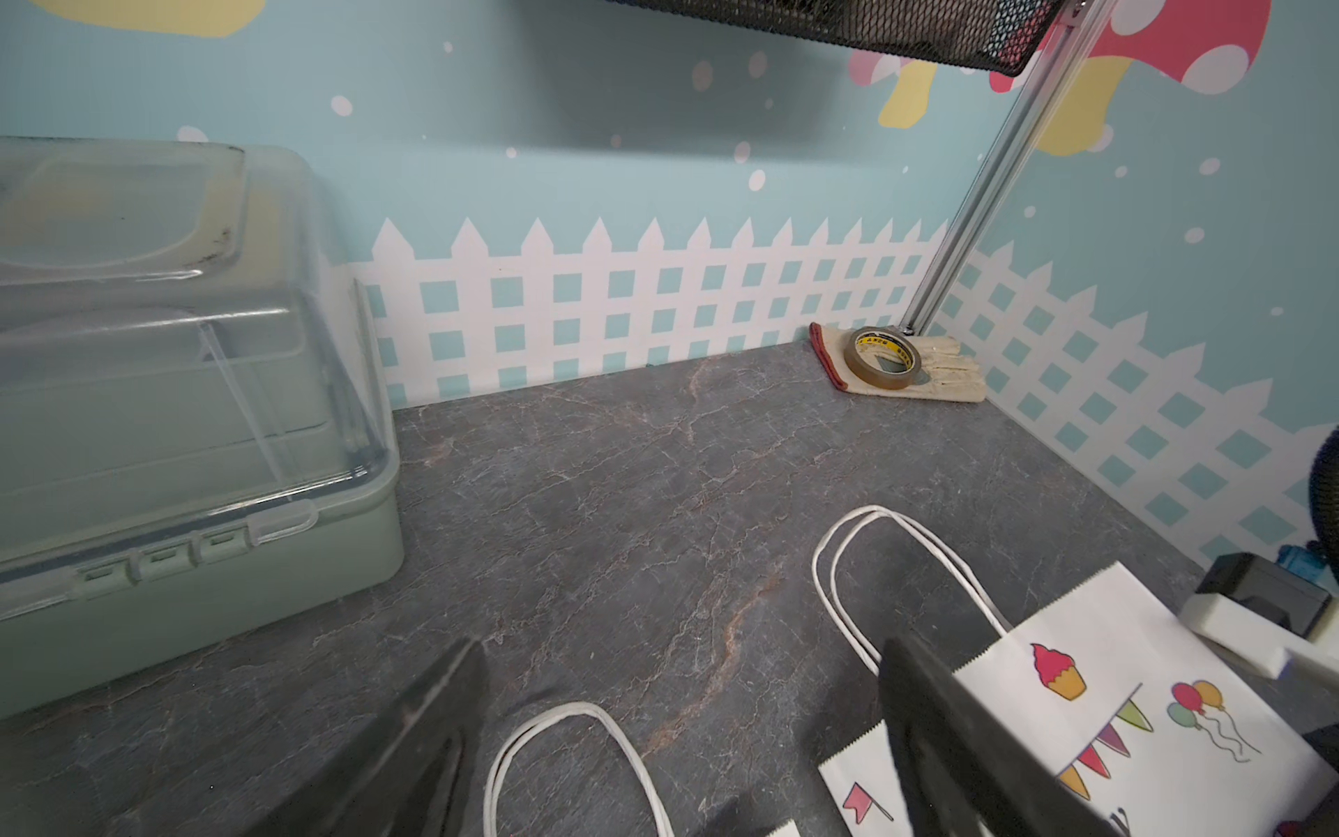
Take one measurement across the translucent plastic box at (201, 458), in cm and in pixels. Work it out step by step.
Real span: about 26.3 cm
Edges: (201, 144), (201, 646)
Apparent span = 646 - 144 = 502 px
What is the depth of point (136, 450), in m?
0.19
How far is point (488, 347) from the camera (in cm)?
48.4
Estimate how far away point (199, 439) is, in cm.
20.1
